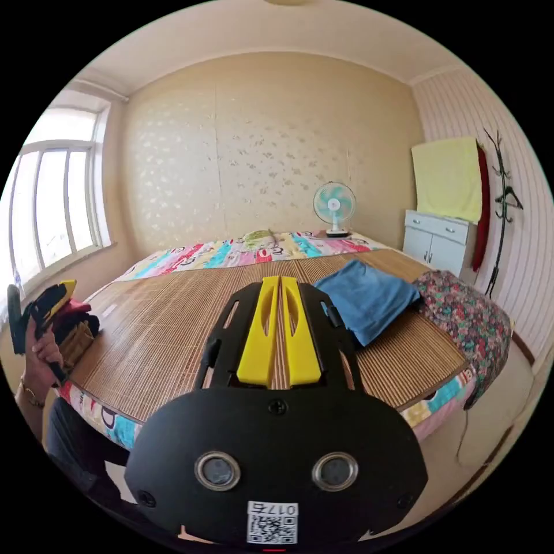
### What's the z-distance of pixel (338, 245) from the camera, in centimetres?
about 99.8 centimetres

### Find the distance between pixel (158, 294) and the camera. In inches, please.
about 24.5 inches

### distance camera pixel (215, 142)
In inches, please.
about 43.9 inches

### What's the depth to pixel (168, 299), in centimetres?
about 56.8 centimetres

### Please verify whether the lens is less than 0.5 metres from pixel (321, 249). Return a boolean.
false

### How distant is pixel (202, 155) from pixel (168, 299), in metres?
about 1.430 metres

